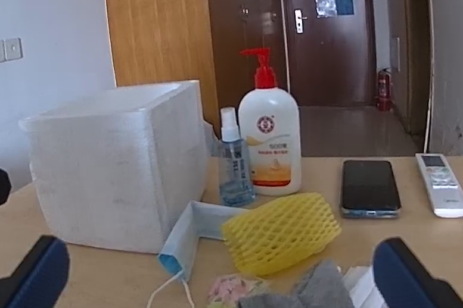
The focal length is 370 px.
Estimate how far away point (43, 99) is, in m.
1.46
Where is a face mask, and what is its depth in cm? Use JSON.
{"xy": [181, 244], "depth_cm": 34.4}
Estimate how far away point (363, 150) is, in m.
2.66
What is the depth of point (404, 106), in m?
3.04
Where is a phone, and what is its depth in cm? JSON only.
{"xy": [369, 188], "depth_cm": 45.3}
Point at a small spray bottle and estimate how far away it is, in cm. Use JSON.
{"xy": [235, 167], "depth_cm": 46.8}
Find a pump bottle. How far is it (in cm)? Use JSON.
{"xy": [270, 146], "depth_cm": 47.6}
